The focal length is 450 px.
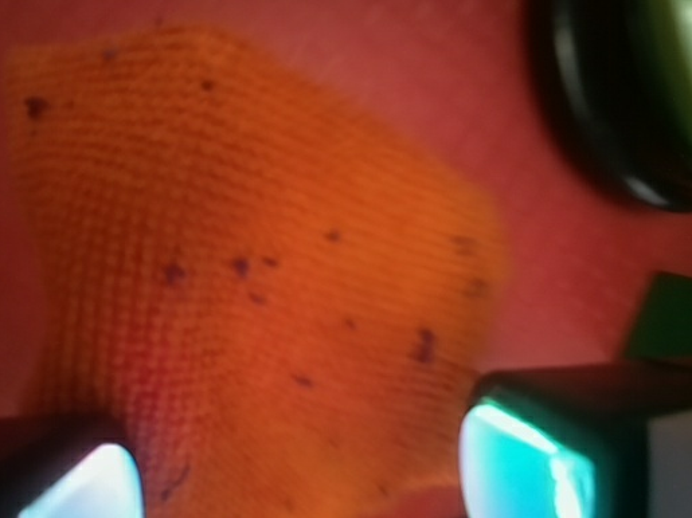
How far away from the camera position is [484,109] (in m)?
0.103

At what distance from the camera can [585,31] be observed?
0.097 m

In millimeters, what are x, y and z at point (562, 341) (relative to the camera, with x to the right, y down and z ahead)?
(57, 22, 118)

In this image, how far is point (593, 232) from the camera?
0.116 meters

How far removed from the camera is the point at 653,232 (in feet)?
0.398

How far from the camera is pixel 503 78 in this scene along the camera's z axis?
0.336ft

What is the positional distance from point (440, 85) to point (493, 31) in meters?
0.017

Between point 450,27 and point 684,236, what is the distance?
88 millimetres

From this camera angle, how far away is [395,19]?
93mm

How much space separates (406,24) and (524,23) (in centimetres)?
2.9

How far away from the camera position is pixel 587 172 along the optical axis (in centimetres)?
11.3

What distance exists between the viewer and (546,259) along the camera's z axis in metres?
0.114

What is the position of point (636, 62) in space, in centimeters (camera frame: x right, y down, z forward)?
(6.1, -4.2, 9.4)

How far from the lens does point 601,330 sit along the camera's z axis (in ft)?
0.399

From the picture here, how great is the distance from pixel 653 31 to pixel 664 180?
0.034 m

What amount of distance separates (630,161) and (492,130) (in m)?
0.033

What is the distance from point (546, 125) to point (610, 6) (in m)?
0.027

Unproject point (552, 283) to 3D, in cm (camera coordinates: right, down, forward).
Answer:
(5.3, 0.6, 11.5)
